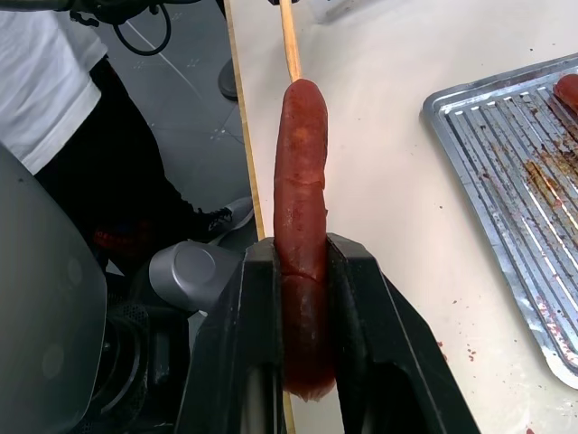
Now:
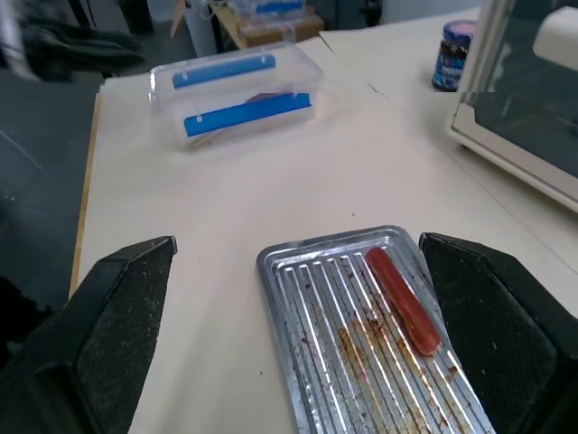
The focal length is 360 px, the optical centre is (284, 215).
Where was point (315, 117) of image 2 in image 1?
out of view
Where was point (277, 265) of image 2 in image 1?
[445, 110]
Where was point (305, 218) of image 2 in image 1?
[470, 63]
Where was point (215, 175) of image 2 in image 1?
[360, 39]
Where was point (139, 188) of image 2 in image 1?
[286, 64]
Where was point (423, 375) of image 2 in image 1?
out of view
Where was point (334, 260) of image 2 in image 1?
[512, 98]
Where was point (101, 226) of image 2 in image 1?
[260, 102]
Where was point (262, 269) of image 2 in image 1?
[430, 116]
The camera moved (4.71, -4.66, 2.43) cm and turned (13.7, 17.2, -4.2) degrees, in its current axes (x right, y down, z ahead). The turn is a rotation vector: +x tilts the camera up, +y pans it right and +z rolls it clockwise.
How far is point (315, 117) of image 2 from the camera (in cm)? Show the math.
Same point in image 1: out of view, so can't triangulate
Depth by eye ≈ 48.8 cm
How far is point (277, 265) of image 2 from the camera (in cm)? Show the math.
Same point in image 1: (445, 110)
Lens distortion: small
Without the rotation = (445, 110) rotated by (-13.7, -17.2, 4.2) degrees = (327, 211)
Parallax in y = 211 − 265 = -54 px
Pixels from centre = 211 − 215 = -4 px
Depth = (focal length × move down − pixels from centre × move ahead) ÷ parallax = (360 × (-4.66) − (-4) × 2.43) ÷ (-54) = (-1677.6 − (-9.72)) ÷ (-54) = -1667.88 ÷ (-54) = 30.9 cm
